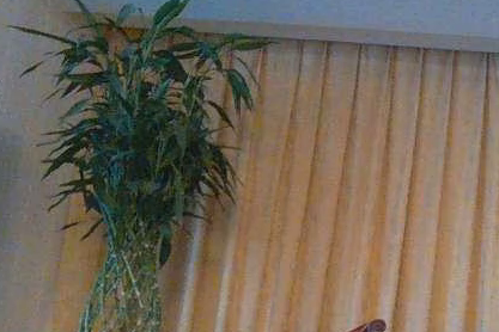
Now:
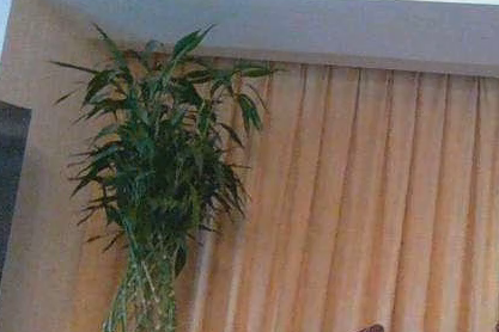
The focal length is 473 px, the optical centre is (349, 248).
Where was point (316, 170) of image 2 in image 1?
[313, 154]
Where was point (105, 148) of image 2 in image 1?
[80, 126]
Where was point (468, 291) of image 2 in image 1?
[476, 284]
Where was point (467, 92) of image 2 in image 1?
[475, 70]
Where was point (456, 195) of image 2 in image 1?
[463, 180]
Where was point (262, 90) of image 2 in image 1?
[255, 66]
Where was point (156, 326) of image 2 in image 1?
[138, 321]
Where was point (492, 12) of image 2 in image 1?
out of view
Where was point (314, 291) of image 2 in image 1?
[310, 284]
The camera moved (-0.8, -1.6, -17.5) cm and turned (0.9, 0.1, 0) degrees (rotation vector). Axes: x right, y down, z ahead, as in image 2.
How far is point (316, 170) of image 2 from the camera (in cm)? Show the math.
Match in image 1: (313, 154)
Lens distortion: small
Without the rotation = (313, 154) rotated by (-0.9, -0.1, 0) degrees = (312, 162)
Disparity in y = 162 − 170 = -8 px, too small to triangulate
Depth by eye ≈ 271.0 cm
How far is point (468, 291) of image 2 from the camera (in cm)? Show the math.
Match in image 1: (476, 284)
Lens distortion: small
Without the rotation = (476, 284) rotated by (-0.9, -0.1, 0) degrees = (475, 291)
Disparity in x = 475 − 468 = 7 px, too small to triangulate
Depth by eye ≈ 257.1 cm
